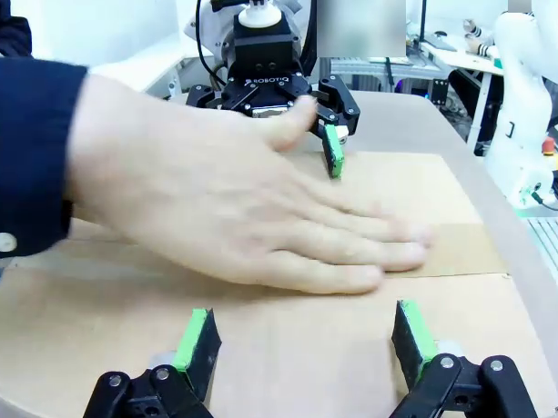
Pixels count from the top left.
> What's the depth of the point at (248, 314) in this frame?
159 mm
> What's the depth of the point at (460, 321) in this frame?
144 mm
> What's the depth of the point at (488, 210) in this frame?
379 mm
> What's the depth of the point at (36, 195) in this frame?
103 mm
